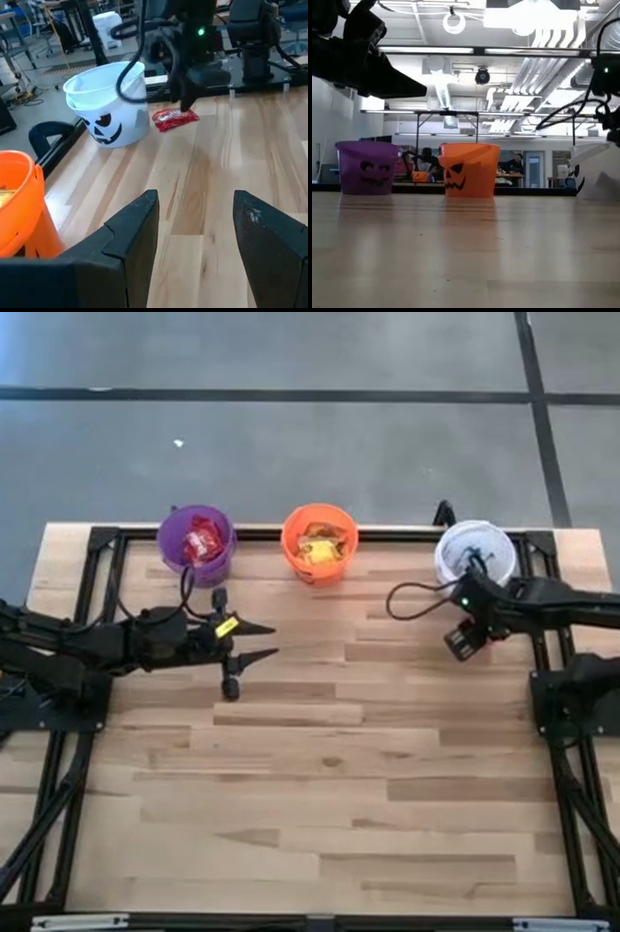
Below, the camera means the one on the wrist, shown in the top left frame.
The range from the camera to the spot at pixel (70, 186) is 44.1 centimeters.
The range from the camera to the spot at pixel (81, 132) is 59.0 centimeters.
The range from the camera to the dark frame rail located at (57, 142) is 54.1 centimeters.
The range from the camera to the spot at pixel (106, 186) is 41.9 centimeters.
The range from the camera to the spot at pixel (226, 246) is 28.3 centimeters.
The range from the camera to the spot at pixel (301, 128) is 42.2 centimeters.
